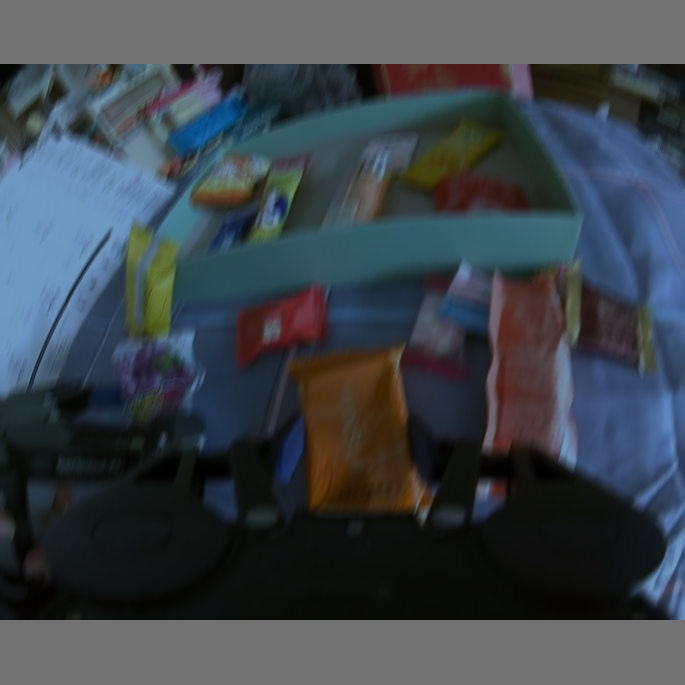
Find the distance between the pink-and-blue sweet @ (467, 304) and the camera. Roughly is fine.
175 mm
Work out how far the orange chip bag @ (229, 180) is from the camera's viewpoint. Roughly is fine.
312 mm
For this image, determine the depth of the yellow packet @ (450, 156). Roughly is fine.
250 mm
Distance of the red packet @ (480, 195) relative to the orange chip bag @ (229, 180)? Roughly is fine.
274 mm
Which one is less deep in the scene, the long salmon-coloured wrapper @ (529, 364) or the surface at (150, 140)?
the long salmon-coloured wrapper @ (529, 364)
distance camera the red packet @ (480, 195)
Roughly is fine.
197 mm
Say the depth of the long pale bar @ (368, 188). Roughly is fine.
231 mm
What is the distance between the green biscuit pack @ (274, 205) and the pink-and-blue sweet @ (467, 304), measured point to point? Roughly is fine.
197 mm
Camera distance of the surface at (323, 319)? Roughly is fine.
216 mm
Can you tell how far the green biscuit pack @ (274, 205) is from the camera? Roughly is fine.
267 mm
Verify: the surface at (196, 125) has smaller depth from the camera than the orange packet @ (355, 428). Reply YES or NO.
NO
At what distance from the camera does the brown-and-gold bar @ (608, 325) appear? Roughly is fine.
137 mm
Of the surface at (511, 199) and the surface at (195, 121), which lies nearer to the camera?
the surface at (511, 199)
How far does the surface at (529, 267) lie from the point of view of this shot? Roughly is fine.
175 mm
